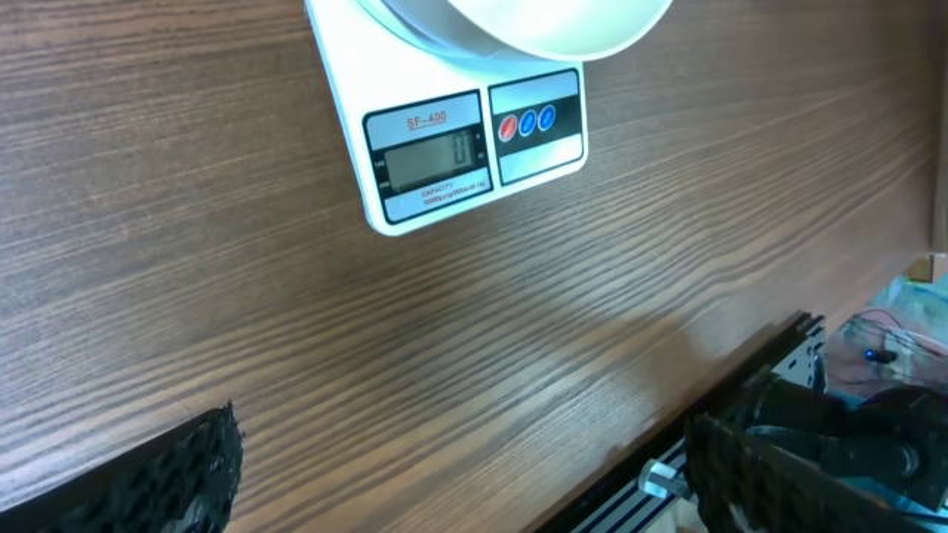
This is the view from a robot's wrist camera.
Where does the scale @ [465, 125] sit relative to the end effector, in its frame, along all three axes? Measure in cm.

left 0.4, up 2.9 and forward 18.9

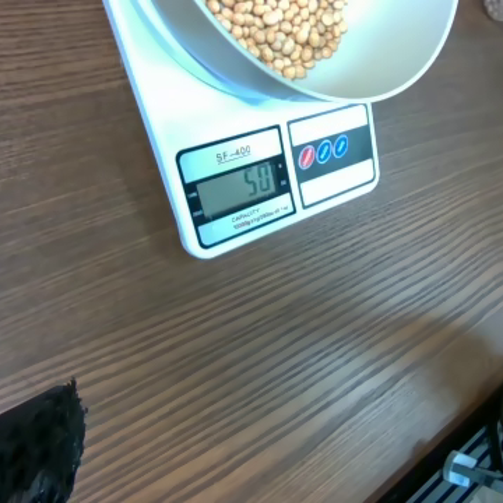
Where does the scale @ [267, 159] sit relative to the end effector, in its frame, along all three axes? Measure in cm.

left 2.1, up 0.4 and forward 19.3

